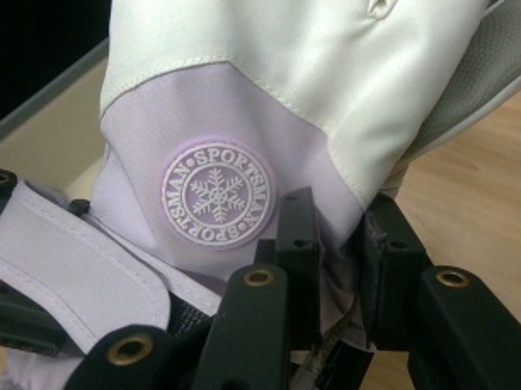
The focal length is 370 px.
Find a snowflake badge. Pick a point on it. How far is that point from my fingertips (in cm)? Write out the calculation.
Where the fingertips would meet: at (326, 225), depth ≈ 11.2 cm
Snowflake badge: at (217, 183), depth ≈ 8.7 cm
Ahead = object depth − fingertip depth = 8.7 − 11.2 = -2.5 cm
Right of the fingertips ≈ -2.8 cm
Down from the fingertips ≈ -1.1 cm
Straight-line distance = √(ahead² + right² + down²) = √((-2.5)² + (-2.8)² + (-1.1)²) = 3.9 cm
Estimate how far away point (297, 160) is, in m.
0.092
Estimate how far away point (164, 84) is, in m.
0.082
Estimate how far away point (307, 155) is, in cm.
9.2
